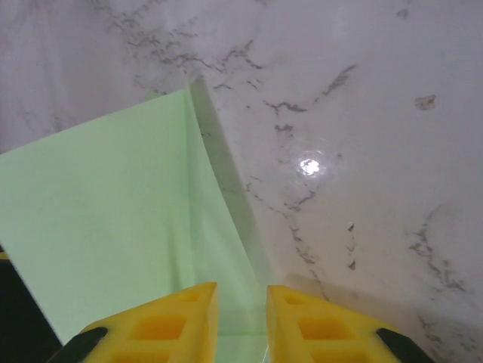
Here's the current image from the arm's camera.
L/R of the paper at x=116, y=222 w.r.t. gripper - Left
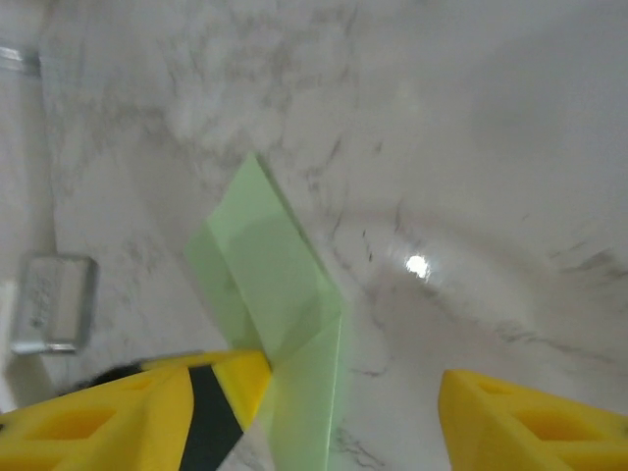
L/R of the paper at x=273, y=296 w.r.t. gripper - Left
